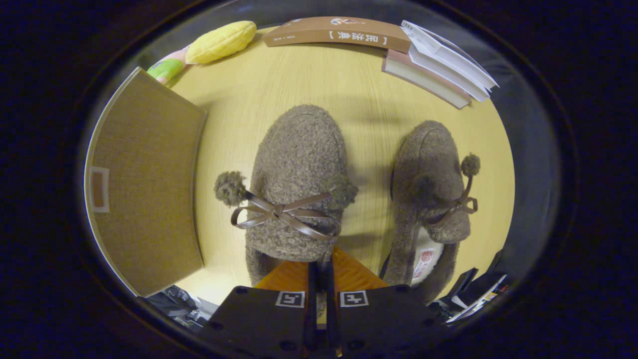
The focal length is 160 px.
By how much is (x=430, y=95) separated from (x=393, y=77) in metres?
0.073

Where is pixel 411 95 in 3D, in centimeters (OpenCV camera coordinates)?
(13.8, -16.2, 19.0)

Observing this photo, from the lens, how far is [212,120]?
0.616ft

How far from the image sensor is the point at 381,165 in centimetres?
18.8

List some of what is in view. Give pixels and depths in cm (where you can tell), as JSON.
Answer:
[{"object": "table", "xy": [349, 89], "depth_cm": 19.1}, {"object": "storage box", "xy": [144, 184]}]

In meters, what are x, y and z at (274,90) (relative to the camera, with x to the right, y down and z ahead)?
(-0.071, -0.158, 0.191)

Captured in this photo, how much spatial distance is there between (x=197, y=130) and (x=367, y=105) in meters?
0.236

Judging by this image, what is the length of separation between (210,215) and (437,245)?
0.282 meters

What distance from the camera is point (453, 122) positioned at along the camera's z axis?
0.189m

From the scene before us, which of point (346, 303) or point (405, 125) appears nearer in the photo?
point (346, 303)

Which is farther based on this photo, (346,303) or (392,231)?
(392,231)

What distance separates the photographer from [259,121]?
0.619 feet

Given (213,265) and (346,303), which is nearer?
(346,303)

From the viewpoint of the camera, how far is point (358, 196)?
18.6 centimetres

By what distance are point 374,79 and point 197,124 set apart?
0.883ft

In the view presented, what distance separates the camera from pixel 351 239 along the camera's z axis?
18.4 cm

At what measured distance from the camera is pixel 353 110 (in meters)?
0.190

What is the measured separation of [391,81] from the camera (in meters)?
0.191
